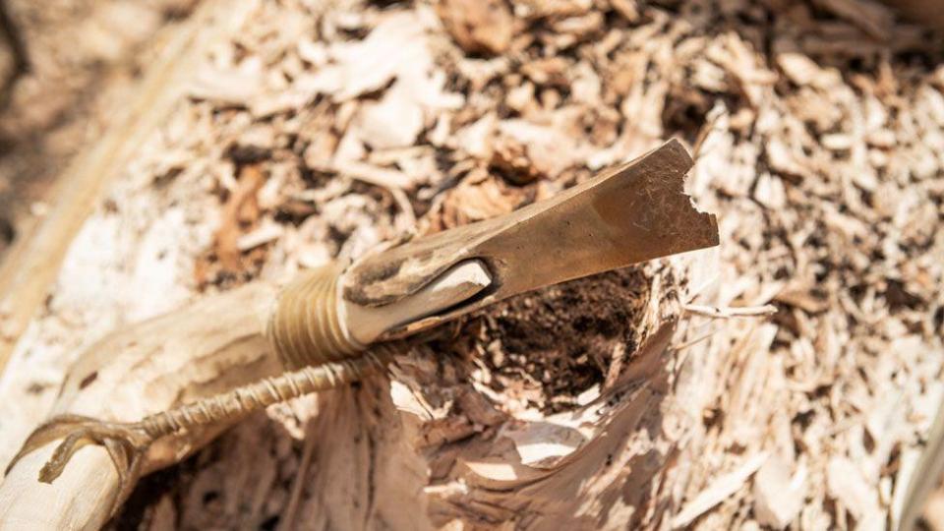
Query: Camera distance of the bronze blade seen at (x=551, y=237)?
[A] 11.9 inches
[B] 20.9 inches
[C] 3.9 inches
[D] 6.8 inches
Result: B
